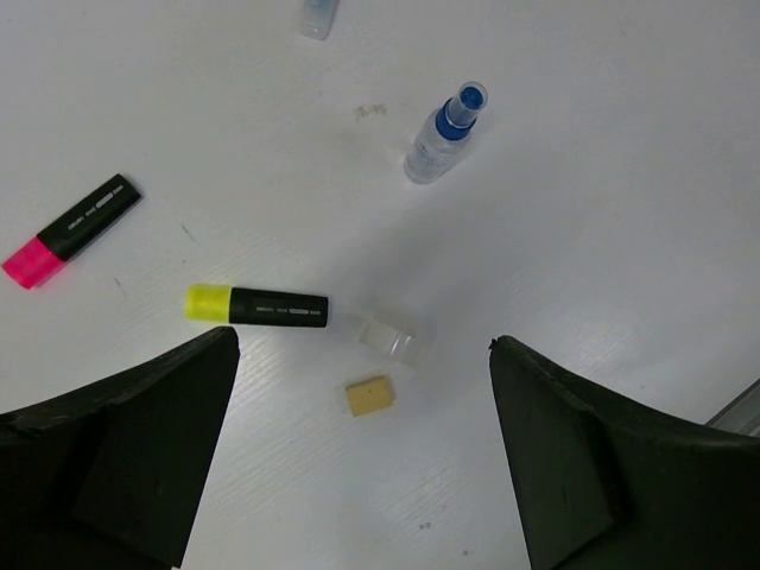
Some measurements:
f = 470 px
Query: How should I move, left or right, to get my gripper in line with the small bottle near 444,135?
Result: Right.
Query: Give me the range from the camera to the small bottle near 444,135. Measure in cm. No need to be exact.
Result: Roughly 29cm.
